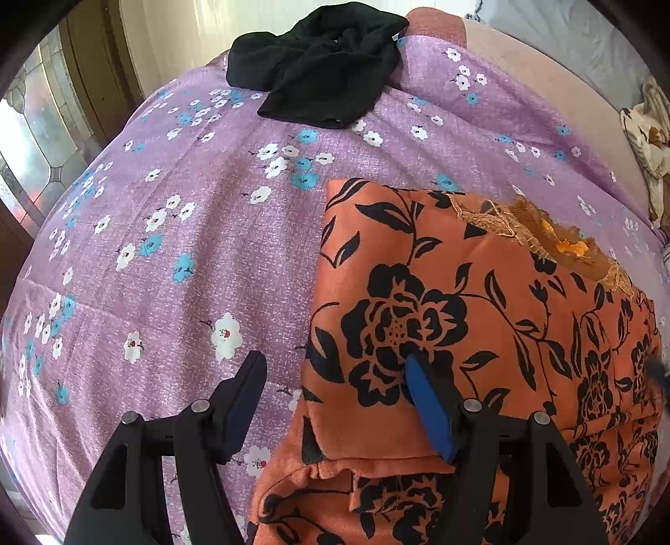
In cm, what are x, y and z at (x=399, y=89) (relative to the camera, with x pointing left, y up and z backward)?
(-10.3, 31.5, -30.8)

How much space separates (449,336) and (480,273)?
0.052 meters

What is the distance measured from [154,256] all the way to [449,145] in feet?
1.050

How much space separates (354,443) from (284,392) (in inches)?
1.89

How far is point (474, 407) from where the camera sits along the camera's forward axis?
0.071 meters

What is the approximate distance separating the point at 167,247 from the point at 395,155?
226 millimetres

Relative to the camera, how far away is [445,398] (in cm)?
7.9

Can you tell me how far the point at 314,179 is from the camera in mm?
205

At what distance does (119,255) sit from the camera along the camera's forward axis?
0.546ft

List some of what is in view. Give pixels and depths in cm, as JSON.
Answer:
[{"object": "bed", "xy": [176, 251], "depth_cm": 16.6}, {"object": "orange floral garment", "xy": [460, 302], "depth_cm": 13.3}]

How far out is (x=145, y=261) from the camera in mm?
163

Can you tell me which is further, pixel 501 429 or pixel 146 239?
pixel 146 239

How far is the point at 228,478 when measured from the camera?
0.326 feet

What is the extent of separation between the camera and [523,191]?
0.225 meters

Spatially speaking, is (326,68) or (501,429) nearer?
(501,429)

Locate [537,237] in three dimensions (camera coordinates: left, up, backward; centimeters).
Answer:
(-18.5, 4.6, -17.6)

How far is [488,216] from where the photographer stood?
0.606 ft

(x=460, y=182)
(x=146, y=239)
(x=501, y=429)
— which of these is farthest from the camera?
(x=460, y=182)
